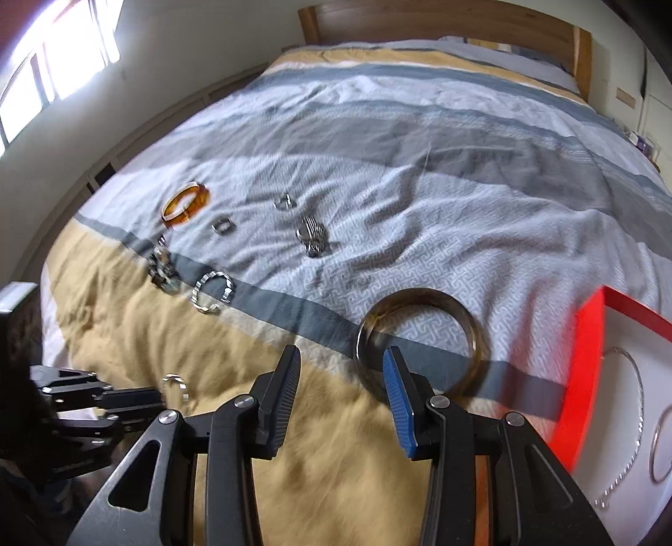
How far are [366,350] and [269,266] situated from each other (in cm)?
10.5

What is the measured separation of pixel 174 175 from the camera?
14.07 inches

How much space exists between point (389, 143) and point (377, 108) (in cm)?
17.1

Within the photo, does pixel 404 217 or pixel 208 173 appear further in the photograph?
pixel 208 173

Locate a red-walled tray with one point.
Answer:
(584, 369)

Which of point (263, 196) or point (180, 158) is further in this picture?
point (180, 158)

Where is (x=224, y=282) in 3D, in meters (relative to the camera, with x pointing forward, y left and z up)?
(0.201, 0.098, 0.003)

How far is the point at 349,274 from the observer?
0.185 metres

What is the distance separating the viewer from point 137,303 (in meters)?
0.203

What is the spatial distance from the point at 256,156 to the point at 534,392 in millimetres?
404

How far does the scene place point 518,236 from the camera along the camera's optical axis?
0.171m

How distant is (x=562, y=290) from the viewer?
0.138 metres

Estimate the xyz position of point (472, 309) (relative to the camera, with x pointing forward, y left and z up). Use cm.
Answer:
(14.9, -8.2, -1.5)

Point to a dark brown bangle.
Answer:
(472, 324)

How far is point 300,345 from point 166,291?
0.153 meters

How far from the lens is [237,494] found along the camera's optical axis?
0.040 metres

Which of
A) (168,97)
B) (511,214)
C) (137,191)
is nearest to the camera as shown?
(511,214)

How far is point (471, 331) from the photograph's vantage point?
0.139m

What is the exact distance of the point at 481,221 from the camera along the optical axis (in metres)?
0.189
